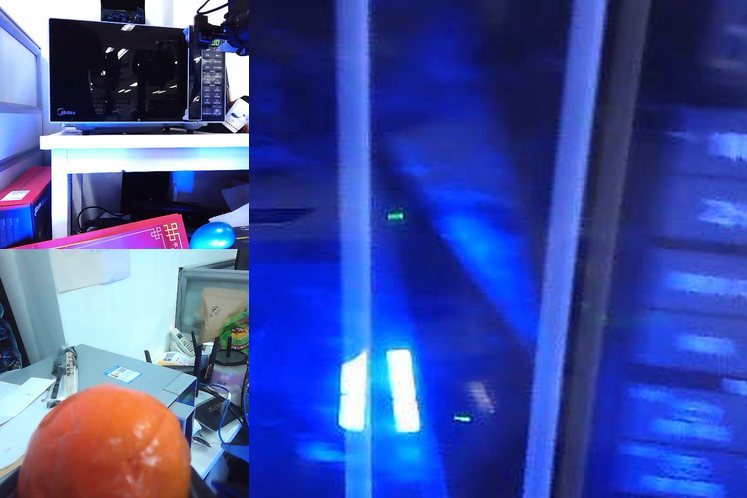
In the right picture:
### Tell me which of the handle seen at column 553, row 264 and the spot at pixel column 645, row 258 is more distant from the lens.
The spot at pixel column 645, row 258.

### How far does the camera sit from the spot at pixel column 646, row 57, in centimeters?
15.7 centimeters.

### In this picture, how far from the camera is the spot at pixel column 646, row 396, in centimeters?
19.4 centimeters.

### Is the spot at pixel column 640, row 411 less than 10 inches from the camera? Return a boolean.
True

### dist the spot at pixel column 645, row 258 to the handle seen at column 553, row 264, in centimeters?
4.1 centimeters.

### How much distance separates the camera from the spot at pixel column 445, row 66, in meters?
0.126 meters.

